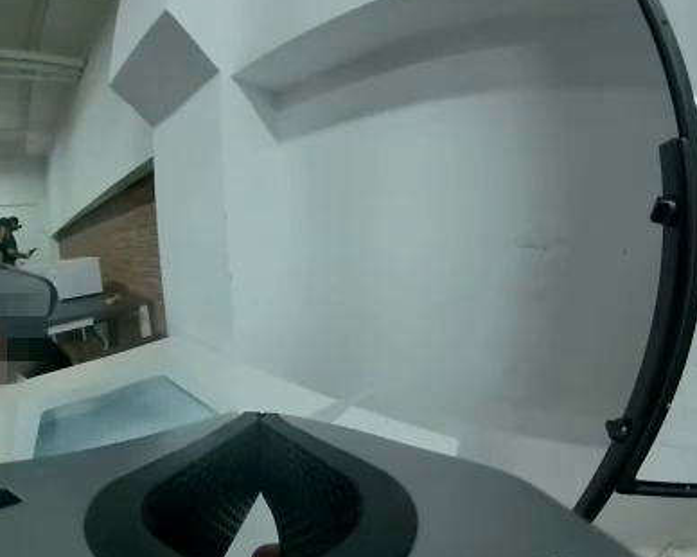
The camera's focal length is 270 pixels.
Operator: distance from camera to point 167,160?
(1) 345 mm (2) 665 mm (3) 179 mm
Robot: 2
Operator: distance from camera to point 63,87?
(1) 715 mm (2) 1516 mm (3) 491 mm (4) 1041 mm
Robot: 2
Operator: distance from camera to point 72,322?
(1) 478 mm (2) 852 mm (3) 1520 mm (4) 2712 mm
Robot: 2
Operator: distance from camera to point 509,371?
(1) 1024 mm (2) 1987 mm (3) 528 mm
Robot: 3
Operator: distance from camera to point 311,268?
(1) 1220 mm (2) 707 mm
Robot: 2
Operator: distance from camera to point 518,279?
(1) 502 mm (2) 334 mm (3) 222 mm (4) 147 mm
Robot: 1
